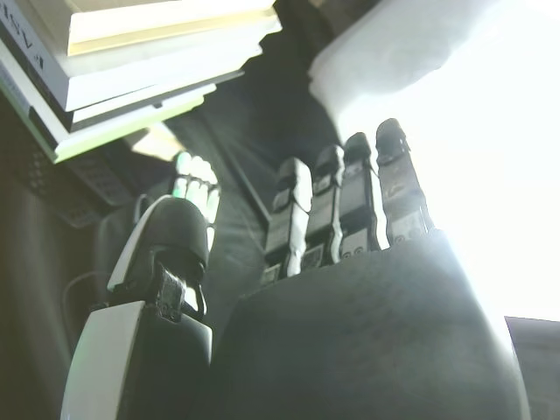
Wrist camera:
How far is the spot at pixel (25, 336) from where the picture was taken?
A: 0.277 m
B: 0.601 m
B
What distance separates the spot at pixel (286, 122) from the camera?
A: 0.461 m
B: 0.945 m
B
What's the z-distance of the spot at pixel (347, 98) from the camera?
A: 2.081 m
B: 0.736 m
C: 1.237 m
B
What's the z-distance of the spot at pixel (82, 241) from the camera?
A: 0.649 m
B: 0.378 m
A
How far does the camera sit from the spot at pixel (244, 191)?
A: 1.847 m
B: 0.900 m
B
